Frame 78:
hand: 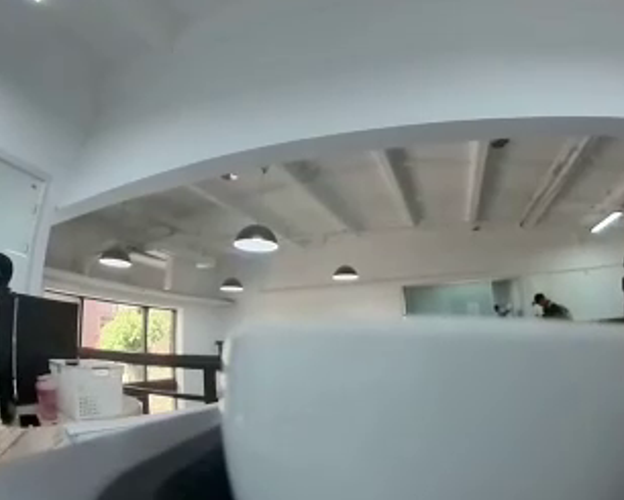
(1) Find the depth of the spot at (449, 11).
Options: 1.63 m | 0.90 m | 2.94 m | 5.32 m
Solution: 1.63 m
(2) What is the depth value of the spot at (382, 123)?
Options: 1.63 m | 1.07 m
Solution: 1.63 m
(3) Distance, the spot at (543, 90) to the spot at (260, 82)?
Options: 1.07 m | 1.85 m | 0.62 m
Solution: 1.85 m
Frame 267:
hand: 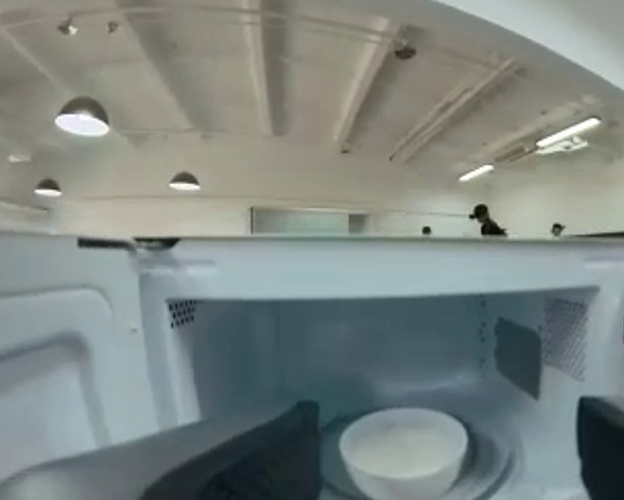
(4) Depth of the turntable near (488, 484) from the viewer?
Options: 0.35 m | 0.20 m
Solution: 0.20 m
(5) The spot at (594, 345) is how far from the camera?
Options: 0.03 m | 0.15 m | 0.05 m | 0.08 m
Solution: 0.15 m
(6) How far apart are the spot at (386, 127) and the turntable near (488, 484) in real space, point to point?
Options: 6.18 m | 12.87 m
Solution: 6.18 m
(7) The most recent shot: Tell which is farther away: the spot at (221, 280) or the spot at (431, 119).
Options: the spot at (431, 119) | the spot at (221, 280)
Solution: the spot at (431, 119)
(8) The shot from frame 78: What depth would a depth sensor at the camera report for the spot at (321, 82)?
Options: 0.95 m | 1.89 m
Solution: 1.89 m
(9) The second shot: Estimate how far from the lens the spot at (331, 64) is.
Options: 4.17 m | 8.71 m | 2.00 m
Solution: 4.17 m
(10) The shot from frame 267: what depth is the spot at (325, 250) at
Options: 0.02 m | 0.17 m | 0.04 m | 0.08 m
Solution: 0.17 m
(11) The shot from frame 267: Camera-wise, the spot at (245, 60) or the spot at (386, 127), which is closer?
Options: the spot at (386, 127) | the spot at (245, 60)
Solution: the spot at (245, 60)
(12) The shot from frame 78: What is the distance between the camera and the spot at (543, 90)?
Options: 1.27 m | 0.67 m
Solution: 1.27 m
